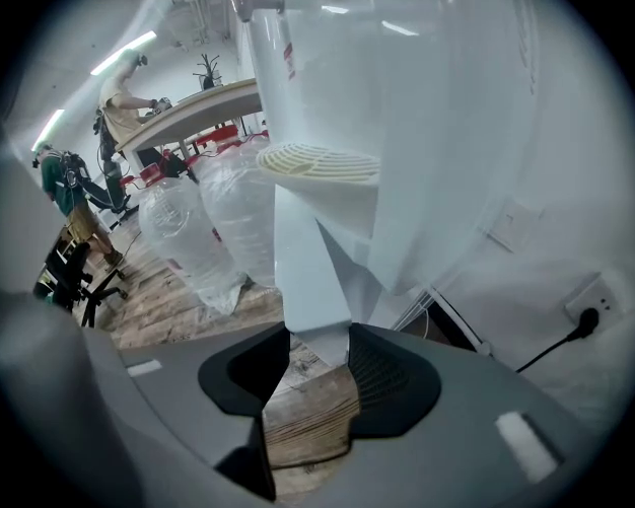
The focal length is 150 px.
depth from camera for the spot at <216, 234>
~17.7 in

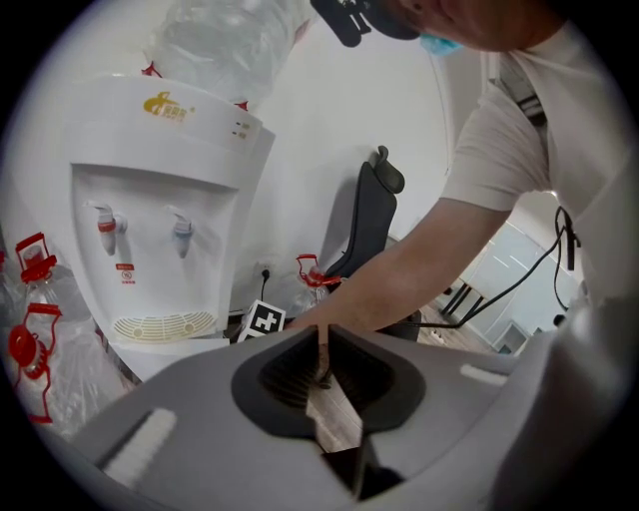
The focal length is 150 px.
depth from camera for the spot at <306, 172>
~21.2 in

